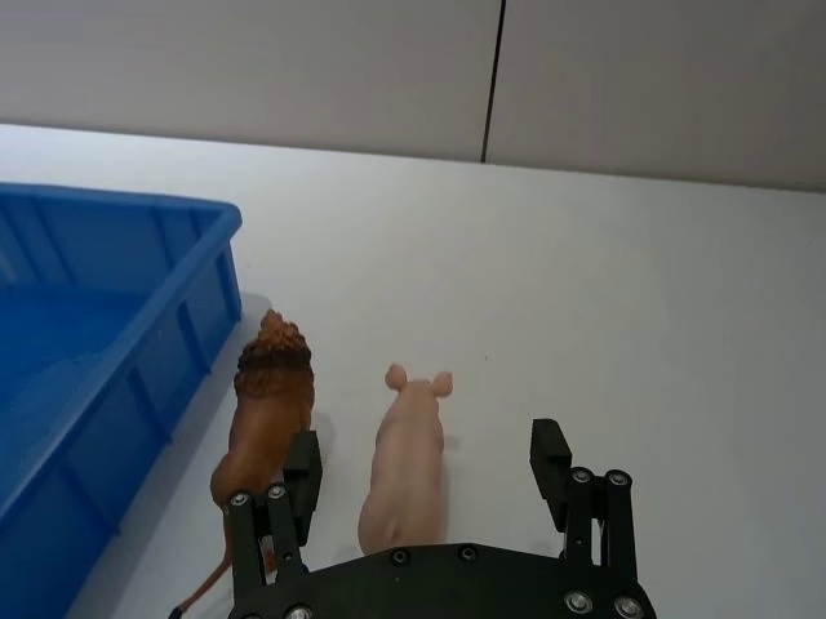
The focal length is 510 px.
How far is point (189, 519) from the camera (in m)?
0.224
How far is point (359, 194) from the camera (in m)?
0.461
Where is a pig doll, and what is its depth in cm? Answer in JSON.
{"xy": [403, 512], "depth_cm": 18.5}
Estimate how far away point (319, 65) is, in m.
0.489
